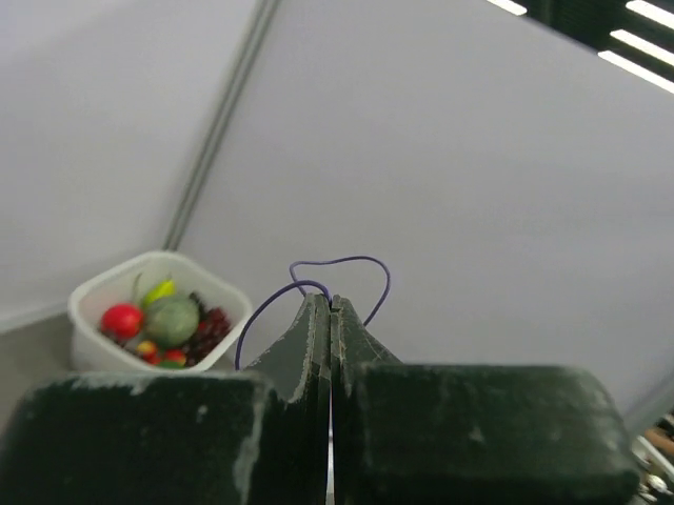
camera range to the spot at (163, 370) = 765 mm
the spot at (176, 463) vs the spot at (569, 76) closest = The spot at (176, 463)
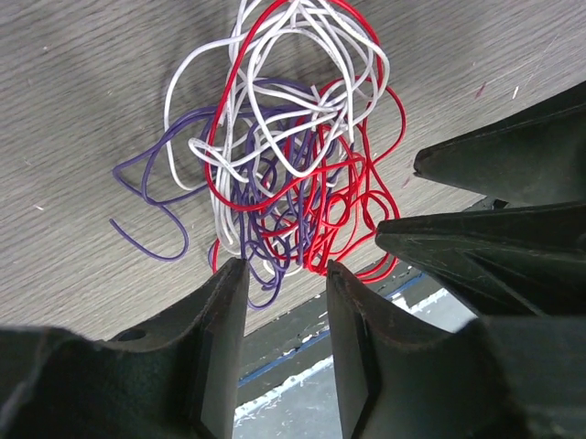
camera range to the spot at (465, 294) = 138 mm
the spot at (482, 308) vs the spot at (487, 107) closest = The spot at (482, 308)
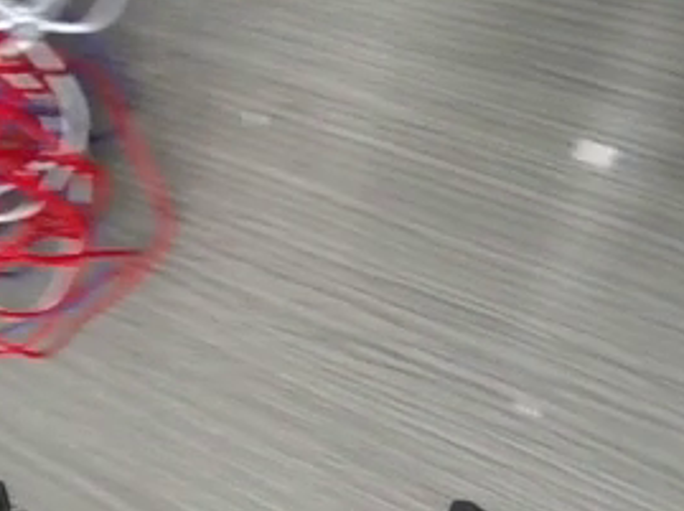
camera range to the spot at (49, 453) = 326 mm
the spot at (181, 8) vs the spot at (24, 341) closest = The spot at (181, 8)
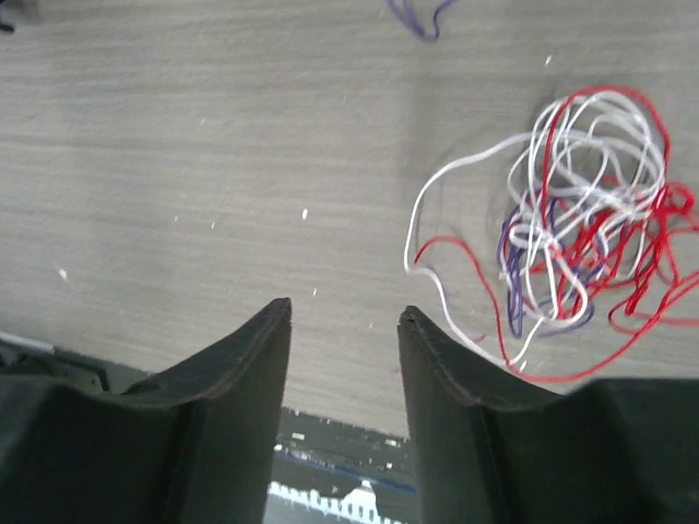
camera range to the spot at (133, 447) = 50 mm
the spot at (569, 246) vs the spot at (134, 286) closest = The spot at (569, 246)
